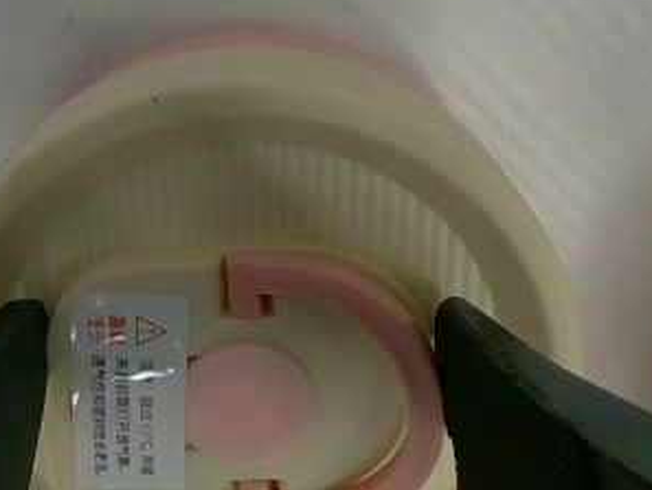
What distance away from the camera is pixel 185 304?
0.138 m

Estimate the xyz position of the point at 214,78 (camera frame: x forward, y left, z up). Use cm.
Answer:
(12.5, 1.7, 2.5)

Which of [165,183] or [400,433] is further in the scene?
[400,433]

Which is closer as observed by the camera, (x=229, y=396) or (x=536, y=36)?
(x=229, y=396)

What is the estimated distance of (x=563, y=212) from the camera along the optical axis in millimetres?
203

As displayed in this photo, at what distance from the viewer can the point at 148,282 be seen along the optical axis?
136mm

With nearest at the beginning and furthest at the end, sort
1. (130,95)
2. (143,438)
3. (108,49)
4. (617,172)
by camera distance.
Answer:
1. (130,95)
2. (143,438)
3. (108,49)
4. (617,172)

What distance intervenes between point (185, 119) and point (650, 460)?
7.7cm

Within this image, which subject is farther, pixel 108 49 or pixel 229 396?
pixel 108 49

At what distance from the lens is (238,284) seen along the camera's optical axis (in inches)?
5.36

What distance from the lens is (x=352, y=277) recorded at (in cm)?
13.7

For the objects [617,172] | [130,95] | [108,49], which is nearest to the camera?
[130,95]

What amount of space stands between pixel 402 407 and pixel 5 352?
6.7 centimetres

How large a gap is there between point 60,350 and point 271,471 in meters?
0.043

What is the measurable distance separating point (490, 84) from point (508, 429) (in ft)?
0.322

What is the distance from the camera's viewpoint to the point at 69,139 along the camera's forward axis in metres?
0.127

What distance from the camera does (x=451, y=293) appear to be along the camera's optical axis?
0.145 meters

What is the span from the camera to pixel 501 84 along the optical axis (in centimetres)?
19.0

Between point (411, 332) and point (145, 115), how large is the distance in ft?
0.180

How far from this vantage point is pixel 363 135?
5.11 inches

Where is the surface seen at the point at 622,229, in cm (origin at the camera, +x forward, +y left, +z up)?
(20.6, -6.8, 0.4)

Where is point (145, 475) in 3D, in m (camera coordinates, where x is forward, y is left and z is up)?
(0.152, 0.032, -0.041)
